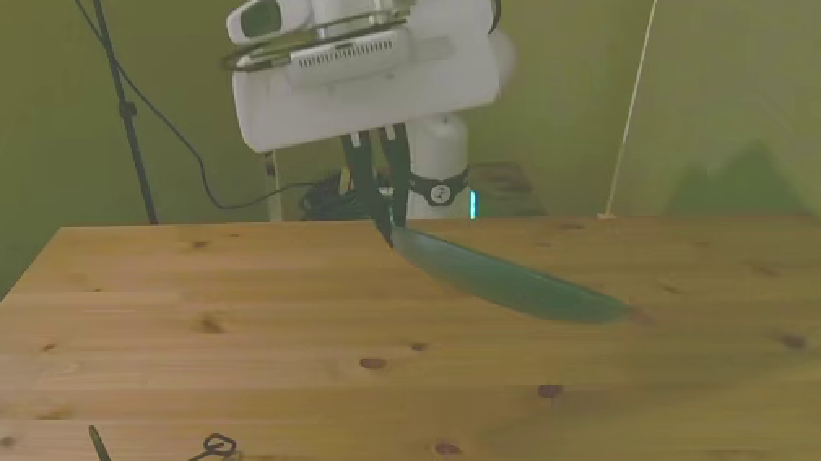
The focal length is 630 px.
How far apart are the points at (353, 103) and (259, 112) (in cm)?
7.3
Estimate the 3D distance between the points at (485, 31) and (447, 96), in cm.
5.0
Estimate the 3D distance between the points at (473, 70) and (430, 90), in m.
0.03
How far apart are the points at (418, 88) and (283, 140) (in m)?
0.11
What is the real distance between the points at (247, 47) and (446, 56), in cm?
14.3
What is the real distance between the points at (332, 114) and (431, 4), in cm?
10.4
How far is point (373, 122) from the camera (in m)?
0.47
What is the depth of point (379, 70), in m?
0.46
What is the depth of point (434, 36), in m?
0.45
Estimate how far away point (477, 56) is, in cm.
44.8
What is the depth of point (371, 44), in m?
0.45
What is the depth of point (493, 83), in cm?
45.3
